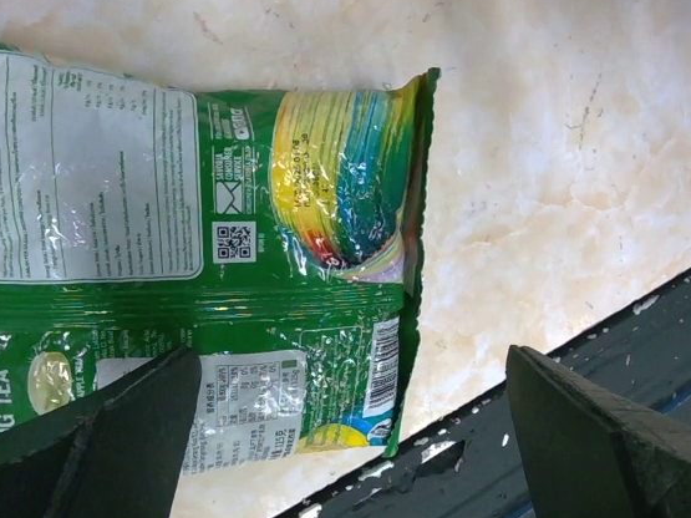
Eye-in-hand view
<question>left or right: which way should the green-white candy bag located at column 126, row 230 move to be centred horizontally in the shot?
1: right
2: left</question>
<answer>1: right</answer>
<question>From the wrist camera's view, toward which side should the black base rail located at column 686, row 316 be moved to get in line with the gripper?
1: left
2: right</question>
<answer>1: left</answer>
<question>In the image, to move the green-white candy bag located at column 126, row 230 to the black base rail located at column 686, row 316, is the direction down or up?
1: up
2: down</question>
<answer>2: down</answer>
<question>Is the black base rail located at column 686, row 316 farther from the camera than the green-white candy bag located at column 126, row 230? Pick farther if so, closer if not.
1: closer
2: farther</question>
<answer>2: farther</answer>
